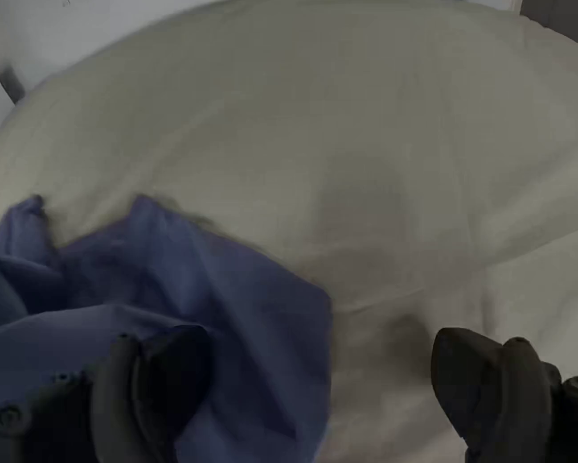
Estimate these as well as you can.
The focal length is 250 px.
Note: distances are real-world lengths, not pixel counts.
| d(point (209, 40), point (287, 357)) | 381 mm |
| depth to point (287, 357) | 100 mm |
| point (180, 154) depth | 171 mm |
